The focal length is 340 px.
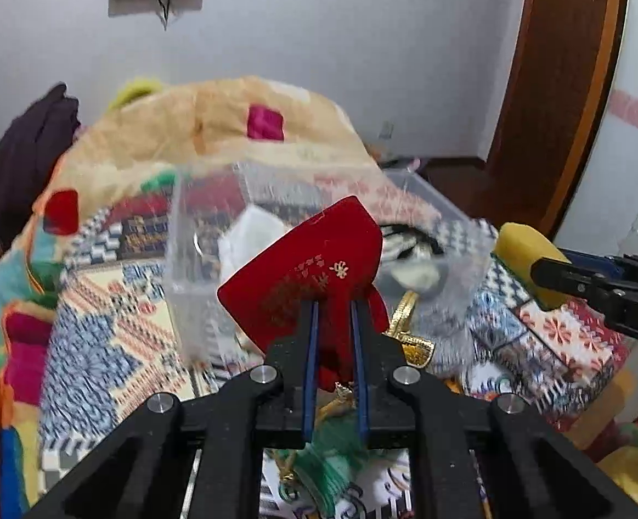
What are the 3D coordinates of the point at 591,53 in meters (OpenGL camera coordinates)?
(1.470, 1.069, -1.108)

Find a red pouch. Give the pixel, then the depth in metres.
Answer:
(303, 270), 0.132 metres

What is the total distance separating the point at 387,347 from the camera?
0.09 meters

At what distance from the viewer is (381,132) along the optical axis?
1.79 m

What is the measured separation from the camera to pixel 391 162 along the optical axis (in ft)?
4.84

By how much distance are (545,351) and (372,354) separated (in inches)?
10.83

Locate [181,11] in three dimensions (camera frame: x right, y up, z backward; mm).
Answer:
(-591, 998, -1031)

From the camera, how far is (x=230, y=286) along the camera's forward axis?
0.14 metres

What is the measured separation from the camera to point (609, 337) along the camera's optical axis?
0.906ft

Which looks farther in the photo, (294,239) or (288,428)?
(294,239)

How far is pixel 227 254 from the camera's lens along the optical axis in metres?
0.26

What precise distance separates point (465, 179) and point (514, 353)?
2025 millimetres

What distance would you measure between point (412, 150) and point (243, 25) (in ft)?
4.09

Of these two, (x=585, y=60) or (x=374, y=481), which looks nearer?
(x=374, y=481)

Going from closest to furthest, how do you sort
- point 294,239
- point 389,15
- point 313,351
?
point 313,351
point 294,239
point 389,15

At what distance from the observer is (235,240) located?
0.881 ft

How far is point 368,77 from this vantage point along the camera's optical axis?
1.54 m

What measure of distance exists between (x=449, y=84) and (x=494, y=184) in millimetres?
756
